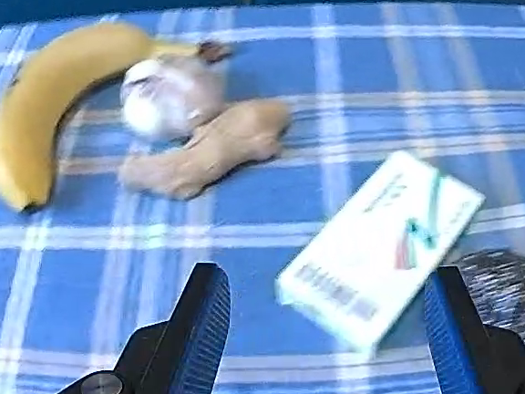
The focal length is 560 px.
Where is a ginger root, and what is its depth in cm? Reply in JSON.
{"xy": [245, 133], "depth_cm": 28.0}
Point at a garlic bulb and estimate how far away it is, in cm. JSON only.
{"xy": [169, 92], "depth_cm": 28.4}
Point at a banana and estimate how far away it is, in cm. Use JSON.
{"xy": [88, 56], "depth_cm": 31.3}
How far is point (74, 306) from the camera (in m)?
0.229
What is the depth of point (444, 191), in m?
0.257
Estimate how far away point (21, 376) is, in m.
0.203
